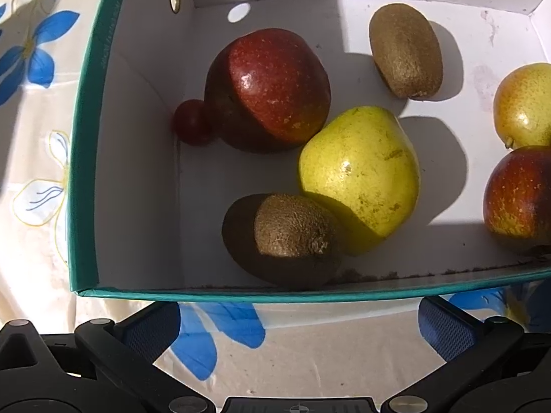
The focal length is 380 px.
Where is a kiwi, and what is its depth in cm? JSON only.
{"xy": [406, 51], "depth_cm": 19.5}
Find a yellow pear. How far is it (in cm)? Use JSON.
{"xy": [359, 167], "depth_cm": 15.8}
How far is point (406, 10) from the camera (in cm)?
20.1
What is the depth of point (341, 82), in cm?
22.9
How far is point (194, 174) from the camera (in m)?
0.216
